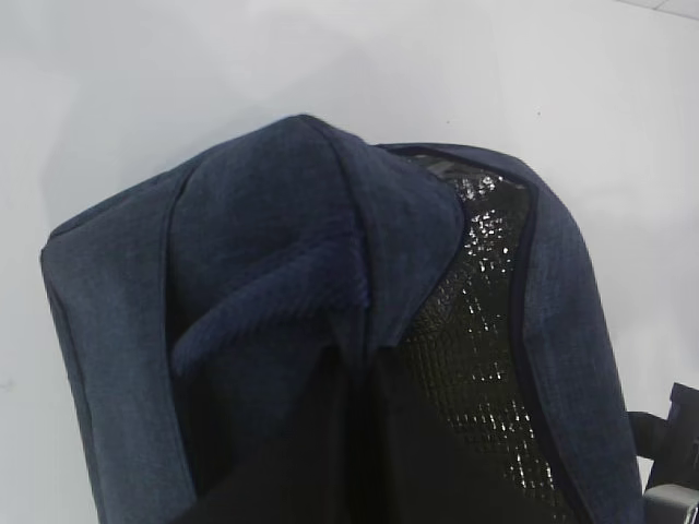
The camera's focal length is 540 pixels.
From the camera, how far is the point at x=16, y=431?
Looks like 265 mm.
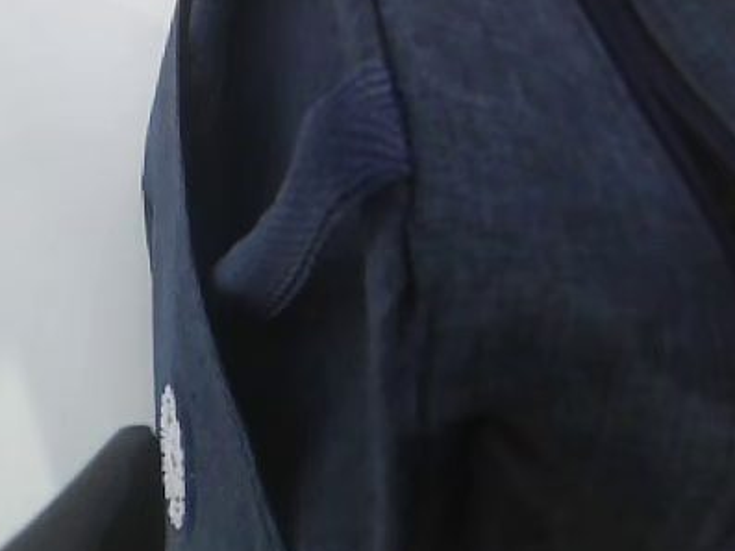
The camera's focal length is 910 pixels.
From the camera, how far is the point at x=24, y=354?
Looks like 308 mm.
